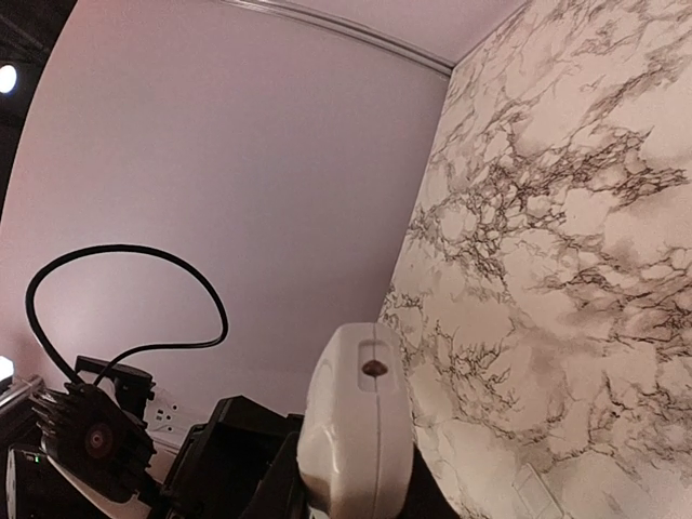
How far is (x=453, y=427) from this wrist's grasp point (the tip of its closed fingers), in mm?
293

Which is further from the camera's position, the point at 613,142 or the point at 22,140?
the point at 22,140

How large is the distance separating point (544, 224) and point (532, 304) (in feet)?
0.241

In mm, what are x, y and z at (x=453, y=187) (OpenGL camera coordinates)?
(174, 103, -534)

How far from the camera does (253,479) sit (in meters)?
0.176

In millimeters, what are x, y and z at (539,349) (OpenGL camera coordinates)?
(160, -74, -260)

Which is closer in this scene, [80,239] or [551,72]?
[551,72]

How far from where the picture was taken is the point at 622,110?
0.722 ft

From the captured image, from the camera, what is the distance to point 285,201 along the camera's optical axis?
0.729 meters

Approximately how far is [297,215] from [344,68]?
33.7 centimetres

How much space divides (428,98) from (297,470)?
0.821 m

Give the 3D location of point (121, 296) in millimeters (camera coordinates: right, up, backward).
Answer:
(-455, -84, -694)

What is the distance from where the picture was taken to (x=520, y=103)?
389 mm

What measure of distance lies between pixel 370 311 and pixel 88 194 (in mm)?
657

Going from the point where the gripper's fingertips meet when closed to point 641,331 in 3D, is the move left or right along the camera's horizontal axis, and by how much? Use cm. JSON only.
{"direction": "right", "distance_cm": 18.0}

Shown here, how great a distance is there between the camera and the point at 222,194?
0.712m

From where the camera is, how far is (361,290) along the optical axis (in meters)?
0.752

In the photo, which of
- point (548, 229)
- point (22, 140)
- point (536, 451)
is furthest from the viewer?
point (22, 140)

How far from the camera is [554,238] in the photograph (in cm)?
28.1

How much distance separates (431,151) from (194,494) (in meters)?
0.674

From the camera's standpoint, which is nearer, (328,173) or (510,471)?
(510,471)

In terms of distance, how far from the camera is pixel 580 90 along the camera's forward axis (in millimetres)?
279

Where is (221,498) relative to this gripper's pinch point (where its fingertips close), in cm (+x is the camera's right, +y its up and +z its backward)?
(-6.0, -7.0, -6.0)

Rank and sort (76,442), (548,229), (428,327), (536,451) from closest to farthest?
1. (76,442)
2. (536,451)
3. (548,229)
4. (428,327)

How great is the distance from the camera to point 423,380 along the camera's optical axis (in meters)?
0.436

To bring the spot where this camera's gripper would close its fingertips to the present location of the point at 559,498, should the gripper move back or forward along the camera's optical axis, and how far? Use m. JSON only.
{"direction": "forward", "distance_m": 0.084}

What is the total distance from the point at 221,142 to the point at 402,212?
399 mm
